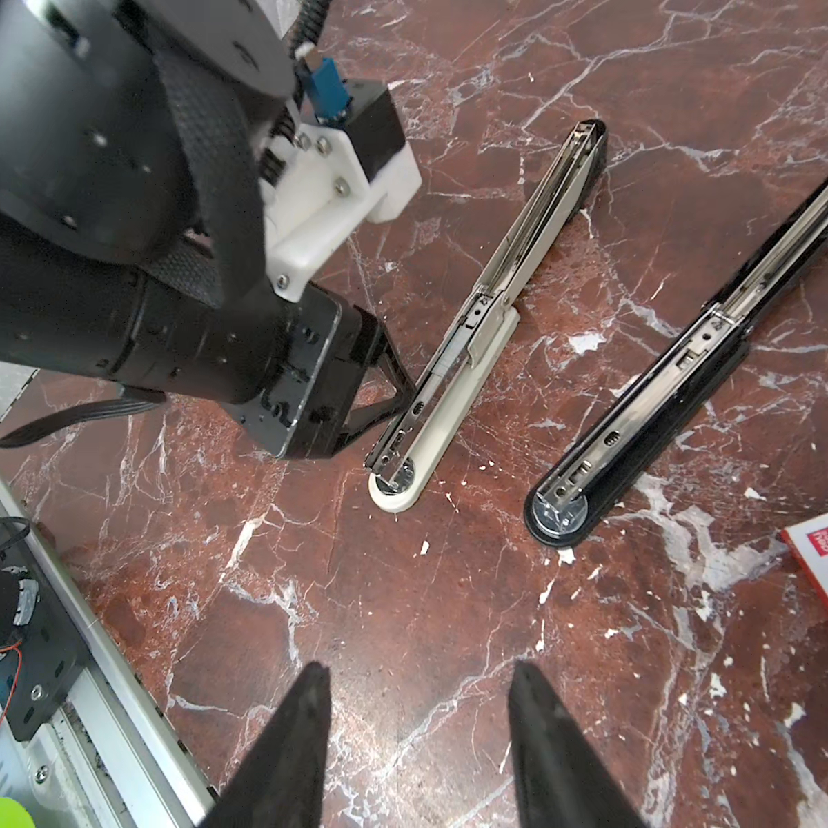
Query: How far am I from the long black stapler seen at x=729, y=323, measured at the fingertips?
Result: It measures 24.5 cm.
